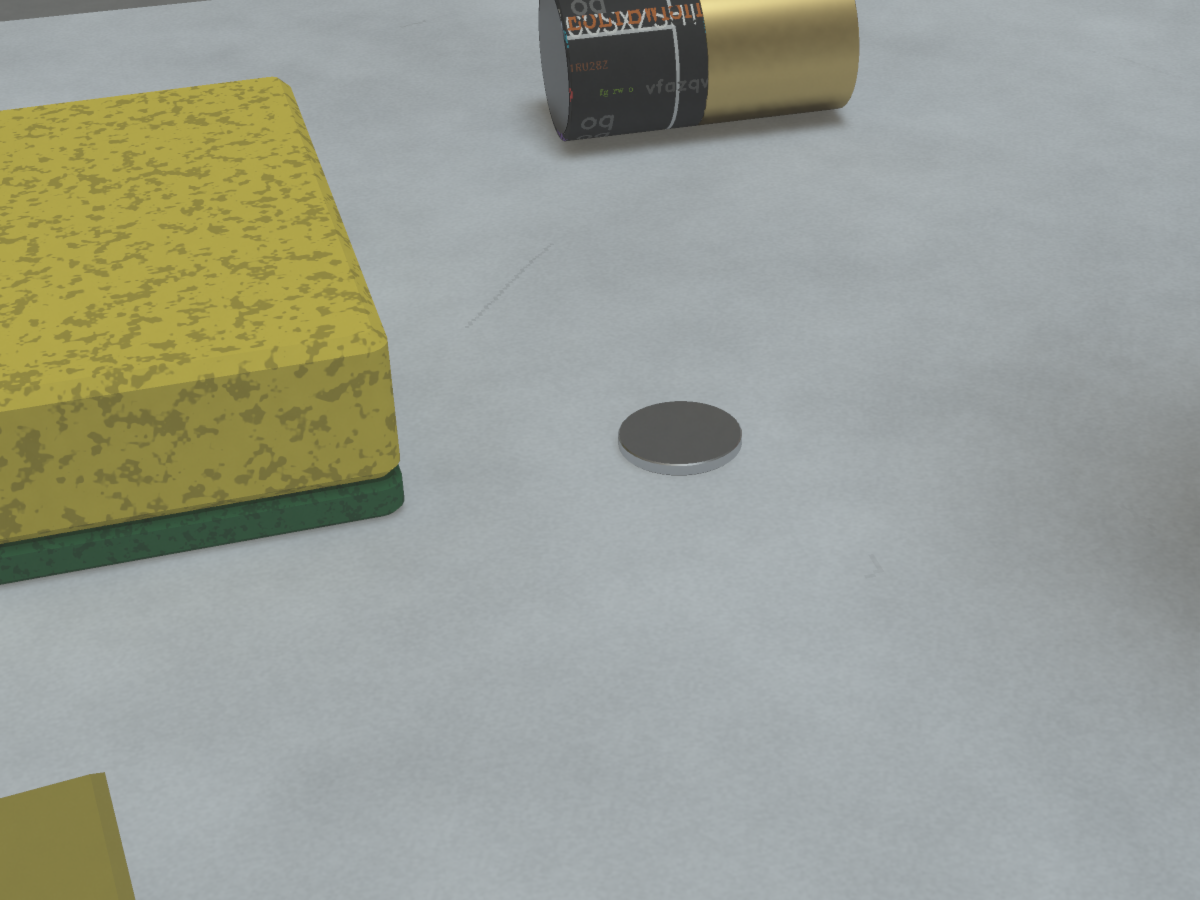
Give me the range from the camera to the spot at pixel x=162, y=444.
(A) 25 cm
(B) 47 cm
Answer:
A
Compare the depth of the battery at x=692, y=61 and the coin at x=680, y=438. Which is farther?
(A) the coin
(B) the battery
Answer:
B
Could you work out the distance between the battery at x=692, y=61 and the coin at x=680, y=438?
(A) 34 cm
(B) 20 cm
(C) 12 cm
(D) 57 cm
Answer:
C
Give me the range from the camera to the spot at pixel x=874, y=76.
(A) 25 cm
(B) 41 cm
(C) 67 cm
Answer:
B
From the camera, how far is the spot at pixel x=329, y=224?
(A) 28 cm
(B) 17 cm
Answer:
A
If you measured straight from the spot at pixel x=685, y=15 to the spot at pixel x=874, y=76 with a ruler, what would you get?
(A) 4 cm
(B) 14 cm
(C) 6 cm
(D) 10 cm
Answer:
C
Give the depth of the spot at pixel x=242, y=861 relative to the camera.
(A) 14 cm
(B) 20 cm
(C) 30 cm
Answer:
B
